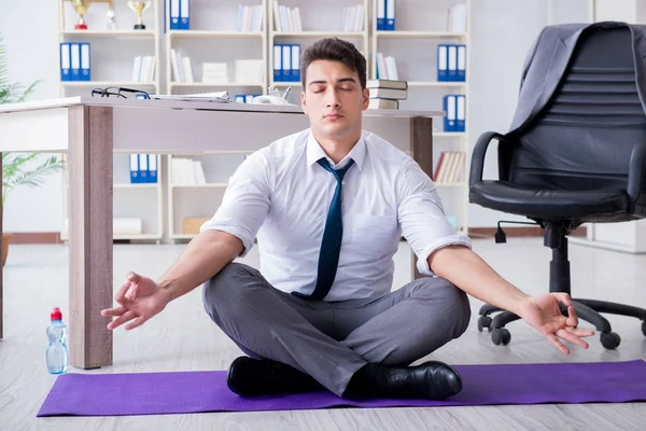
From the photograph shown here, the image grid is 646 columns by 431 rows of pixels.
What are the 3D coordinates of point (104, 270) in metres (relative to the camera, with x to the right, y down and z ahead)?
(-0.60, 0.15, 2.44)

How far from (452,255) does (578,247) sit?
4288 mm

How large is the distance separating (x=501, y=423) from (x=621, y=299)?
210 cm

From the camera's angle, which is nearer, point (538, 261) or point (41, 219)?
point (538, 261)

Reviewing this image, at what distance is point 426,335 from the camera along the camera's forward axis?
2.04 metres

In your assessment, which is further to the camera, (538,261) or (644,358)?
(538,261)

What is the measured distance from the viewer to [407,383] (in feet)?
6.64

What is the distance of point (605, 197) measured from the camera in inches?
107

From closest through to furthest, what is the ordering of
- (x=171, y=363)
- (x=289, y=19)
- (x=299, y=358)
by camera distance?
(x=299, y=358) < (x=171, y=363) < (x=289, y=19)

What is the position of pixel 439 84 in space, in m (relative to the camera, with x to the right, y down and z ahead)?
(0.86, -0.97, 6.59)

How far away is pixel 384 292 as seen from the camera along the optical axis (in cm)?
233

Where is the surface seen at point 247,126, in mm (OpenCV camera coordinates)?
(-234, -274, 2748)

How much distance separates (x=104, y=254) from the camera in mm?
2439

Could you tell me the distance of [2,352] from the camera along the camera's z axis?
8.77 ft

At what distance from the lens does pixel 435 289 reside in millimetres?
2057

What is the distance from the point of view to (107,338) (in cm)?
245

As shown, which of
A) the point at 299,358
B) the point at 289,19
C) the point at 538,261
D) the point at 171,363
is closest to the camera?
the point at 299,358

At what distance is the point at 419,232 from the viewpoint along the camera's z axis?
7.14 ft

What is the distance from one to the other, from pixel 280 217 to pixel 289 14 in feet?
14.8

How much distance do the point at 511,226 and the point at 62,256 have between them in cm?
338

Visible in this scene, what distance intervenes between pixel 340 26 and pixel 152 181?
1.81 metres

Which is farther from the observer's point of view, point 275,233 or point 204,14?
point 204,14

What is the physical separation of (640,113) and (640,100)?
0.18 feet
